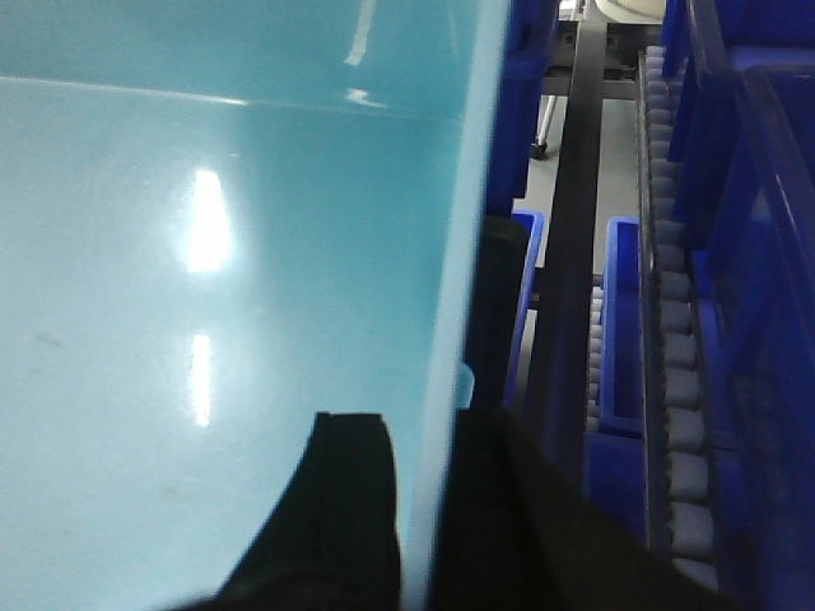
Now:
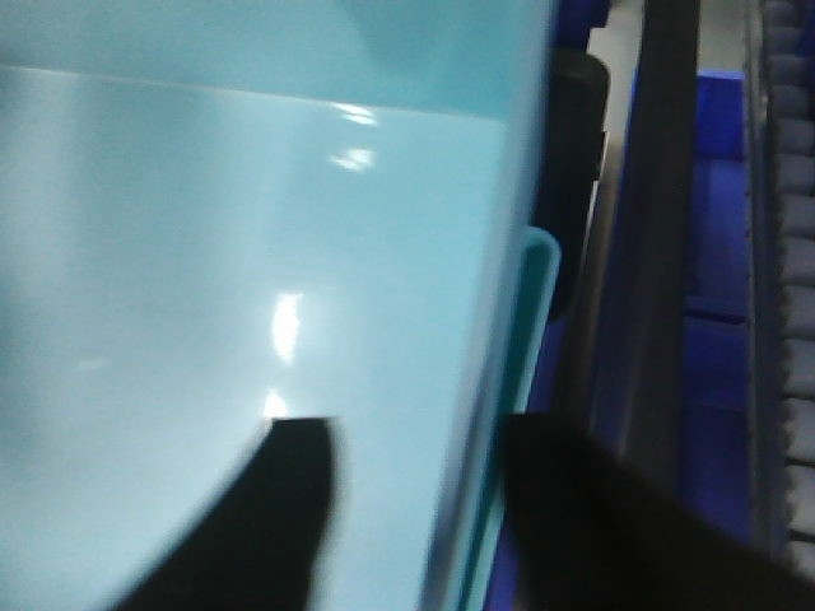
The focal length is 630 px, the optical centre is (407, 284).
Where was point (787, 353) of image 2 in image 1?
[670, 464]
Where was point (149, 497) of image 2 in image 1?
out of view
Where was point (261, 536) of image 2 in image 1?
on the gripper
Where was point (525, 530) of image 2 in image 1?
on the gripper
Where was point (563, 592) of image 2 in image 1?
on the gripper
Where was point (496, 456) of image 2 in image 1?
on the gripper
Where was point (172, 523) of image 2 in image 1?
out of view
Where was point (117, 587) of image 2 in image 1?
out of view
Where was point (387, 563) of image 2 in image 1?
out of view
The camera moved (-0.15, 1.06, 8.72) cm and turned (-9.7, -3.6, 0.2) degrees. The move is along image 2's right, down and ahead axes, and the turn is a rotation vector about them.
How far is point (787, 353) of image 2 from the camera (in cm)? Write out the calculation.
Same point in image 1: (670, 464)
Lens distortion: small
With the camera's turn undone = (670, 464) rotated by (9.7, 3.6, -0.2) degrees = (709, 355)
Parallax in x = 709 − 787 = -78 px
Pixels from centre = 709 − 407 = 302 px
Depth = (focal length × move right − pixels from centre × move ahead) ÷ parallax = (630 × (-0.15) − 302 × 8.72) ÷ (-78) = (-94.5 − 2633.44) ÷ (-78) = -2727.94 ÷ (-78) = 35.0 cm
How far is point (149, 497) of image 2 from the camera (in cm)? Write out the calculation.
Same point in image 1: out of view, so can't triangulate
Depth by eye ≈ 21.8 cm
